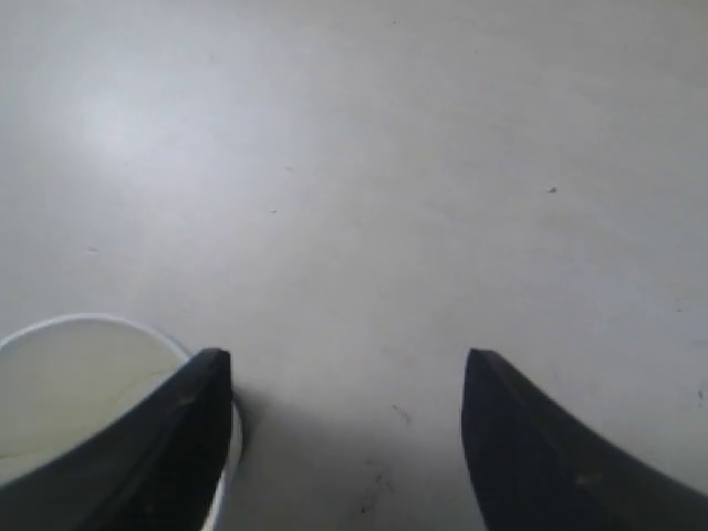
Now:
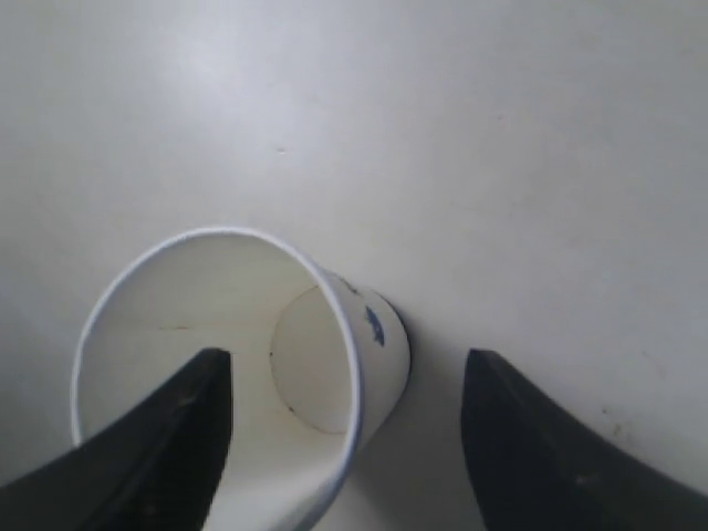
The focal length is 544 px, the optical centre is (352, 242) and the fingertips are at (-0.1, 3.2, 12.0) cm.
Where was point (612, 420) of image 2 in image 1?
[375, 470]
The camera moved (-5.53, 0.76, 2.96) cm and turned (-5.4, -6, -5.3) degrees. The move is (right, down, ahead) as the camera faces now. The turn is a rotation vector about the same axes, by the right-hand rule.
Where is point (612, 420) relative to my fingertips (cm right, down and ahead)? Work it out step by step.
Same point in image 1: (375, 470)
Lens distortion: small
With the camera's turn undone = (375, 470) rotated by (5.4, 6, 5.3) degrees = (412, 417)
Parallax in x = 412 - 612 = -200 px
Pixels from centre = 412 - 352 = 60 px
Depth = (focal length * move right - pixels from centre * move ahead) / parallax = (544 * (-5.53) - 60 * 2.96) / (-200) = (-3008.32 - 177.6) / (-200) = -3185.92 / (-200) = 15.9 cm
Right of the camera = (x - centre x) * depth / focal length = (612 - 352) * 15.9 / 544 = 7.6 cm
Down from the camera = (y - centre y) * depth / focal length = (420 - 242) * 15.9 / 544 = 5.2 cm
From the fingertips = (right, down, depth) - fingertips = (7.6, 5.2, 15.9) - (-0.1, 3.2, 12.0) = (7.7, 2.0, 3.9) cm
Between the fingers? no
